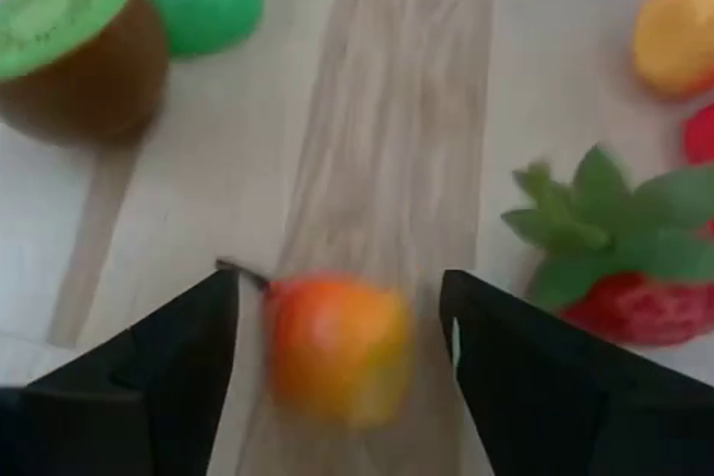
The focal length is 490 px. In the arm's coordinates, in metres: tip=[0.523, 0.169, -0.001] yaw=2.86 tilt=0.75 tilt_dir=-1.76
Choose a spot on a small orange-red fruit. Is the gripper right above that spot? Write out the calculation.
Small orange-red fruit: at (337, 347)
Going straight down, the gripper lands at: (342, 287)
Offset right in the picture ≈ -0.001 m
Offset up in the picture ≈ -0.014 m
Picture right, in the arm's axes = (cos(yaw), sin(yaw)) = (cos(2.86), sin(2.86)) = (-0.961, 0.278)
Picture up, in the arm's axes = (-sin(yaw), cos(yaw)) = (-0.278, -0.961)
Move = offset right * picture right + offset up * picture up = -0.001 * (-0.961, 0.278) + (-0.014) * (-0.278, -0.961) = (0.005, 0.013) m
Goal = tip + move = (0.523, 0.169) + (0.005, 0.013) = (0.528, 0.182) m
Length of the move = sqrt(0.005^2 + 0.013^2) = 0.014 m
Lined up (within 0.02 m)? 0.014 < 0.02, so yes
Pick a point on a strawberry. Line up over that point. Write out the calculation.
Strawberry: at (611, 264)
Going straight down, the gripper lands at: (342, 287)
Offset right in the picture ≈ 0.049 m
Offset up in the picture ≈ 0.000 m
Picture right, in the arm's axes = (cos(yaw), sin(yaw)) = (cos(2.86), sin(2.86)) = (-0.961, 0.278)
Picture up, in the arm's axes = (-sin(yaw), cos(yaw)) = (-0.278, -0.961)
Move = offset right * picture right + offset up * picture up = 0.049 * (-0.961, 0.278) + 0.000 * (-0.278, -0.961) = (-0.047, 0.014) m
Goal = tip + move = (0.523, 0.169) + (-0.047, 0.014) = (0.476, 0.183) m
Length of the move = sqrt((-0.047)^2 + 0.014^2) = 0.049 m
Lined up before moving (within 0.02 m)? 0.049 >= 0.02, so no
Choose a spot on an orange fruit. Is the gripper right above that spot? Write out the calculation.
Orange fruit: at (704, 21)
Going straight down, the gripper lands at: (342, 287)
Offset right in the picture ≈ 0.084 m
Offset up in the picture ≈ 0.056 m
Picture right, in the arm's axes = (cos(yaw), sin(yaw)) = (cos(2.86), sin(2.86)) = (-0.961, 0.278)
Picture up, in the arm's axes = (-sin(yaw), cos(yaw)) = (-0.278, -0.961)
Move = offset right * picture right + offset up * picture up = 0.084 * (-0.961, 0.278) + 0.056 * (-0.278, -0.961) = (-0.096, -0.030) m
Goal = tip + move = (0.523, 0.169) + (-0.096, -0.030) = (0.427, 0.139) m
Length of the move = sqrt((-0.096)^2 + (-0.030)^2) = 0.101 m
Lined up (within 0.02 m)? 0.101 >= 0.02, so no
